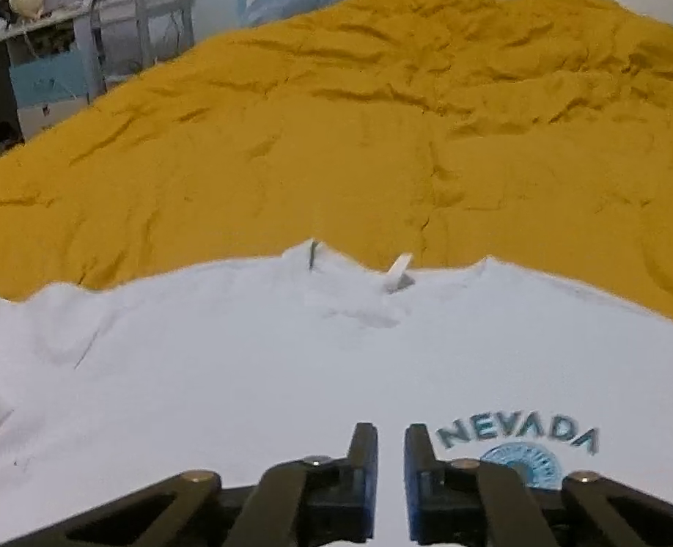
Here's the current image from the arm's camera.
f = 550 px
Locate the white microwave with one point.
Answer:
no white microwave in view
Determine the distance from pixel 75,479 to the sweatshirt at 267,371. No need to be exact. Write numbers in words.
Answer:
one hundred fifty millimetres
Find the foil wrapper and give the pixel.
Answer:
not visible
